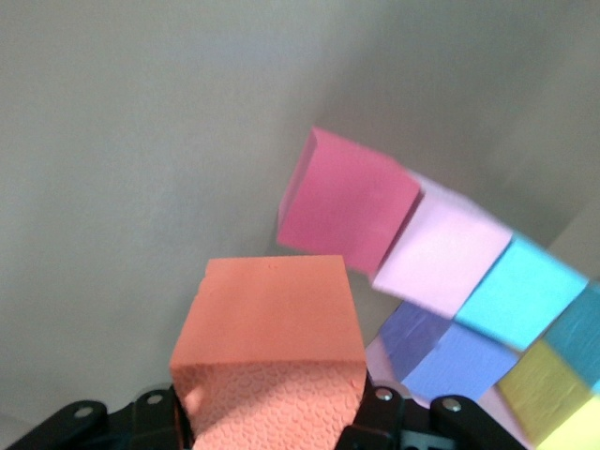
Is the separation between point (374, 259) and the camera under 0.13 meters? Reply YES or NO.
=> NO
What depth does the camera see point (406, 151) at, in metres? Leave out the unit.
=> 0.244
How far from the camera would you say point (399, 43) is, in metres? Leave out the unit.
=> 0.218
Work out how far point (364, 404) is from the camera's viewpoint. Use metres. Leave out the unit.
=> 0.109
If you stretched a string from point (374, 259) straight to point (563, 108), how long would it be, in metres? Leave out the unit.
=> 0.165
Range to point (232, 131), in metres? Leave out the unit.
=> 0.236
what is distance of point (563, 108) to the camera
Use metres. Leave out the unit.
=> 0.236
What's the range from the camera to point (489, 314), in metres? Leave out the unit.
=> 0.224
